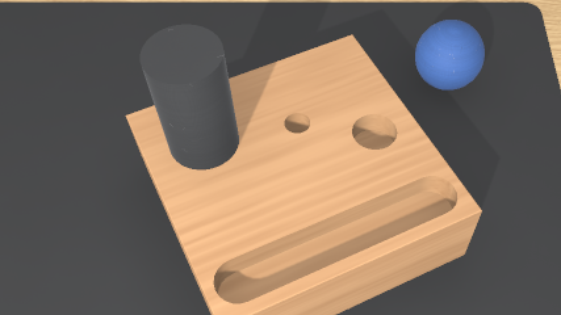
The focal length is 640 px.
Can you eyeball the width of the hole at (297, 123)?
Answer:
14 millimetres
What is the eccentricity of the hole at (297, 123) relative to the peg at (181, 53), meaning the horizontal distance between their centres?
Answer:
50 millimetres
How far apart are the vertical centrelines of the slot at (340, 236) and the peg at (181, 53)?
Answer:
91 millimetres
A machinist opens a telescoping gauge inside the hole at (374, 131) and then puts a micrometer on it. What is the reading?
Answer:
24 millimetres
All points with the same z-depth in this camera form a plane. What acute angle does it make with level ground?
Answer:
37 degrees
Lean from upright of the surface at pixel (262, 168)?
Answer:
90 degrees
